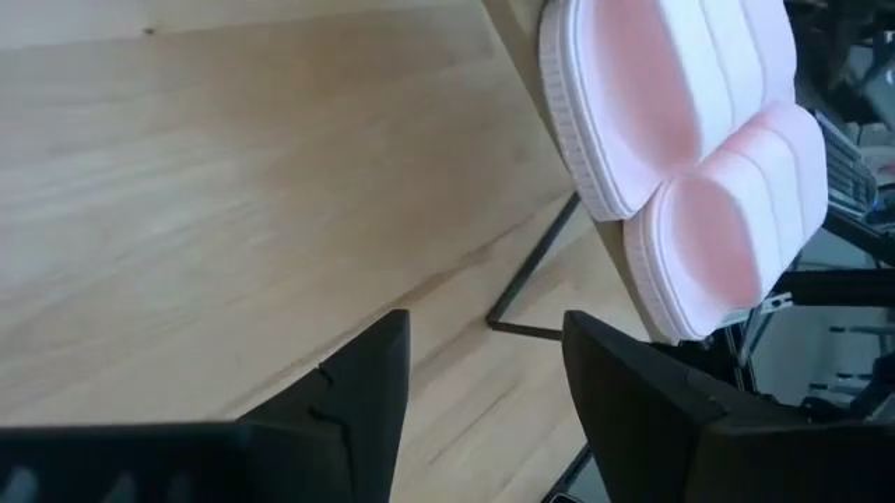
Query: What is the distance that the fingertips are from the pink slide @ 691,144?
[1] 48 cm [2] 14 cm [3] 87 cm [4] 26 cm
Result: [2]
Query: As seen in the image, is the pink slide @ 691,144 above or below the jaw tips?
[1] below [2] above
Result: [2]
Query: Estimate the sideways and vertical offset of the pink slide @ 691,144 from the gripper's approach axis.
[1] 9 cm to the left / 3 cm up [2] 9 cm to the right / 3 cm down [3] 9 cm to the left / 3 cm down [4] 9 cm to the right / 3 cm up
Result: [4]
